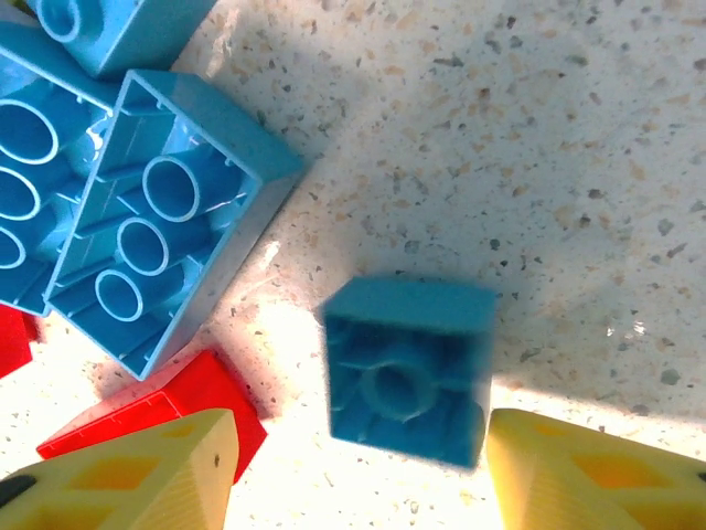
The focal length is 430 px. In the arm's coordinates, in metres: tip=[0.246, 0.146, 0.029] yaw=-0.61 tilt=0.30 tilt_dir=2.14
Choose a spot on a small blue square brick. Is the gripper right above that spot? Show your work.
Small blue square brick: at (408, 370)
Where the gripper would land: (361, 429)
Gap right in the picture ≈ 0.011 m
Gap up in the picture ≈ 0.019 m
Picture right, in the arm's axes = (cos(yaw), sin(yaw)) = (cos(-0.61), sin(-0.61)) = (0.820, -0.573)
Picture up, in the arm's axes = (-sin(yaw), cos(yaw)) = (0.573, 0.820)
Move = gap right × picture right + gap up × picture up = 0.011 × (0.820, -0.573) + 0.019 × (0.573, 0.820) = (0.020, 0.009) m
New position = tip + move = (0.246, 0.146) + (0.020, 0.009) = (0.266, 0.155) m
Length of the move = √(0.020² + 0.009²) = 0.022 m
Lined up (within 0.02 m)? 0.022 ≥ 0.02, so no
